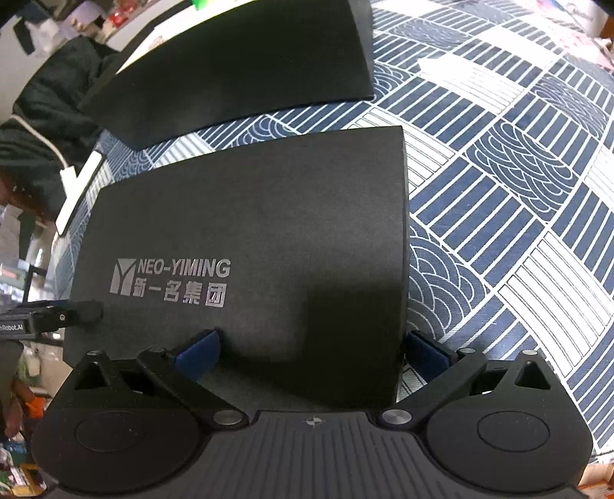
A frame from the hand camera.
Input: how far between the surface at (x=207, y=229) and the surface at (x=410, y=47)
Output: 0.271 meters.
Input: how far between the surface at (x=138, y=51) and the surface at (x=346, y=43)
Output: 0.328 meters.
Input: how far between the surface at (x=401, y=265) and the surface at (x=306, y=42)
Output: 0.171 meters.
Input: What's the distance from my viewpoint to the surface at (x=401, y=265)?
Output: 0.129 meters.
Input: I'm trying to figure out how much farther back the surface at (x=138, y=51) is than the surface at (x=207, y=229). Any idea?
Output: 0.102 meters.
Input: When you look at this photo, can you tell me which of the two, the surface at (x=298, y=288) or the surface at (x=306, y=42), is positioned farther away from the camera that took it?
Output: The surface at (x=306, y=42).
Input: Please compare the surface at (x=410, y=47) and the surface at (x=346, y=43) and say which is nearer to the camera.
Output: The surface at (x=346, y=43).
